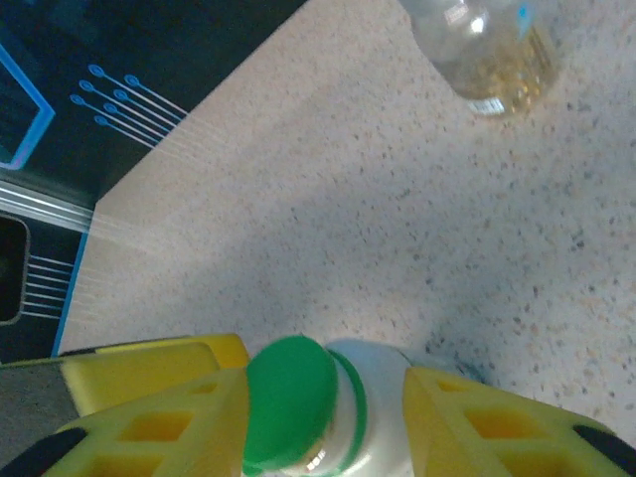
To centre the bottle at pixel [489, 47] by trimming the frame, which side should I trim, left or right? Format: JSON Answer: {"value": "left"}
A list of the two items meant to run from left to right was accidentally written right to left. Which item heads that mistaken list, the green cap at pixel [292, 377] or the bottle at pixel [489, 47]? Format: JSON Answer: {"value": "the bottle"}
